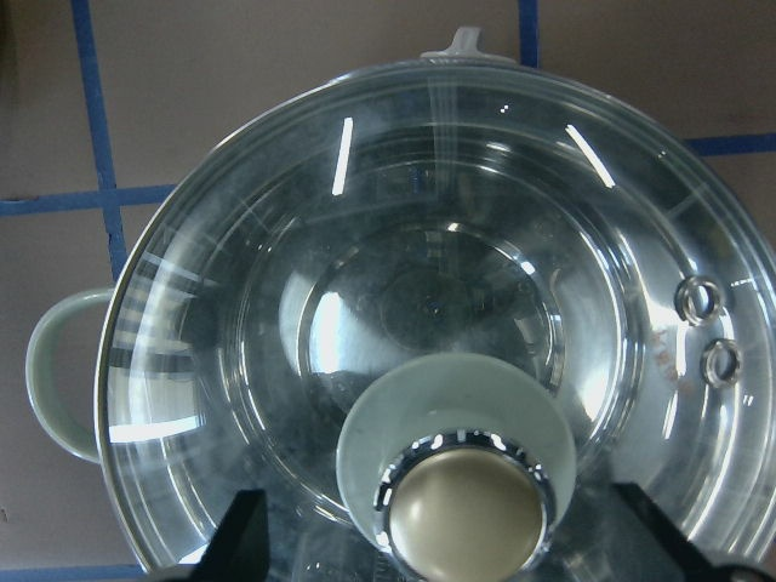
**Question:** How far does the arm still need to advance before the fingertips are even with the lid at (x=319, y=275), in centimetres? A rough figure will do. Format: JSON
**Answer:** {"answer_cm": 12}

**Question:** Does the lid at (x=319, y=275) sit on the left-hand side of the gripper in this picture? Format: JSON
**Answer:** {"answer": true}

